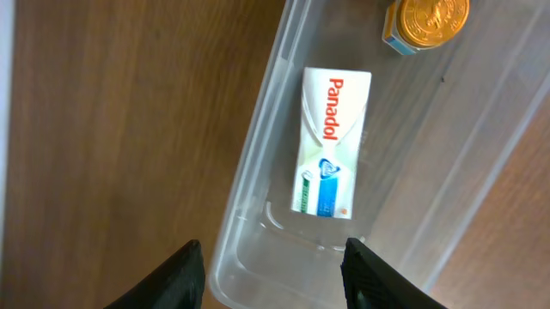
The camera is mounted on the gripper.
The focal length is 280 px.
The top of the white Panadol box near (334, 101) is 4 cm above the table.
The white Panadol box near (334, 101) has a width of 5 cm.
